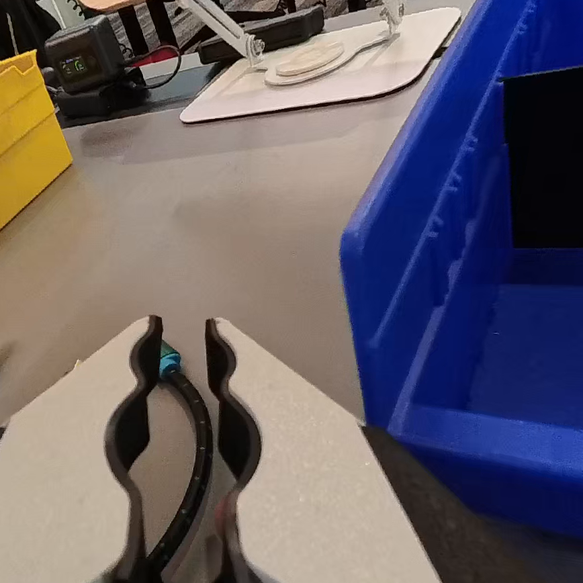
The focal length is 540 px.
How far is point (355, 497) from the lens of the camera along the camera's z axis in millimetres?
80

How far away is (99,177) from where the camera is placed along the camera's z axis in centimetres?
50.0

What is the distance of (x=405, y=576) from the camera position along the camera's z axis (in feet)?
0.224

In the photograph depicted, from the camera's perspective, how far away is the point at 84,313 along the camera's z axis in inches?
12.73

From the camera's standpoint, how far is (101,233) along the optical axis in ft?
1.334

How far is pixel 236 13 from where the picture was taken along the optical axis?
10.672 ft

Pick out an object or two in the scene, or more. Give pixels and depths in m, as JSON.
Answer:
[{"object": "blue bin", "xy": [451, 291], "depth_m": 0.187}, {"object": "table", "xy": [172, 207], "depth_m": 0.409}]

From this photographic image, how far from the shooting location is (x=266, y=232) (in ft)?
1.131

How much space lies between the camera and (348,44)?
55.7 cm
